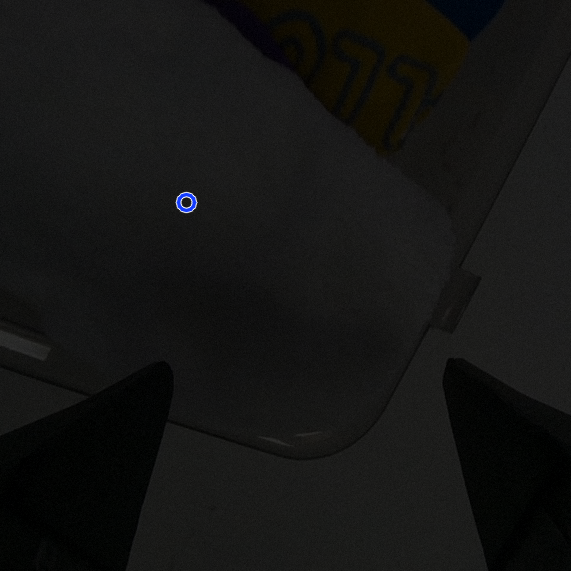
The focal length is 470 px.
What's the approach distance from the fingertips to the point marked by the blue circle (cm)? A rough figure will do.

The point marked by the blue circle: 4 cm.

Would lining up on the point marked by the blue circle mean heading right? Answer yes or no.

No

